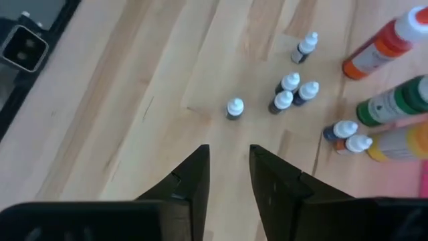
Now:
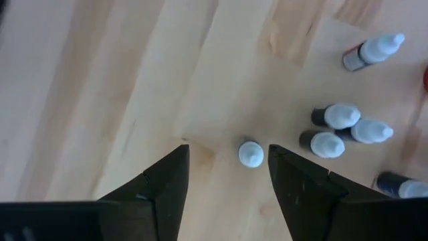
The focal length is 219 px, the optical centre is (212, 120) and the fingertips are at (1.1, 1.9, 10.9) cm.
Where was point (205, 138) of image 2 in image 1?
[203, 107]
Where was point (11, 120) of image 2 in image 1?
[60, 98]
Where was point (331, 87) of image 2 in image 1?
[285, 73]
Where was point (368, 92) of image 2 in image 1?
[309, 76]
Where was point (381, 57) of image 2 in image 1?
[310, 48]
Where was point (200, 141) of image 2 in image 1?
[200, 109]
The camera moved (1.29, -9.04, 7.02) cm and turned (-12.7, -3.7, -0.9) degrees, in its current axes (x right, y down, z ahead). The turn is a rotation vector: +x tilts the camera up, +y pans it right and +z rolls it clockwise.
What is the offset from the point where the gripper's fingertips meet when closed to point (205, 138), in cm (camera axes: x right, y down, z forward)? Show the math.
In image 1: (203, 107)
Lens distortion: small
Corrected for the turn = (203, 107) rotated by (12.7, 3.7, 0.9) degrees = (218, 57)
Parallax in y = 57 − 138 = -81 px
Pixels from centre = 57 − 120 = -63 px
Depth = (focal length × move down − pixels from centre × move ahead) ÷ parallax = (219 × (-9.04) − (-63) × 7.02) ÷ (-81) = (-1979.76 − (-442.26)) ÷ (-81) = -1537.5 ÷ (-81) = 19.0 cm
Right of the camera = (x − centre x) × depth ÷ focal length = (205 − 212) × 19.0 ÷ 219 = -0.6 cm
Down from the camera = (y − centre y) × depth ÷ focal length = (138 − 120) × 19.0 ÷ 219 = 1.6 cm
From the fingertips = (right, down, depth) − fingertips = (-0.6, 1.6, 19.0) − (1.1, 1.9, 10.9) = (-1.7, -0.3, 8.1) cm
Between the fingers? no
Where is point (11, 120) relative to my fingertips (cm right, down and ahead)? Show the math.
In image 1: (60, 98)
Lens distortion: small
Corrected for the turn = (60, 98) rotated by (12.7, 3.7, 0.9) degrees = (74, 47)
Parallax in y = 47 − 120 = -73 px
Pixels from centre = 47 − 120 = -73 px
Depth = (focal length × move down − pixels from centre × move ahead) ÷ parallax = (219 × (-9.04) − (-73) × 7.02) ÷ (-73) = (-1979.76 − (-512.46)) ÷ (-73) = -1467.3 ÷ (-73) = 20.1 cm
Right of the camera ≈ -18.8 cm
Down from the camera ≈ 0.1 cm
From the fingertips = (right, down, depth) − fingertips = (-18.8, 0.1, 20.1) − (1.1, 1.9, 10.9) = (-19.9, -1.8, 9.2) cm
Between the fingers? no
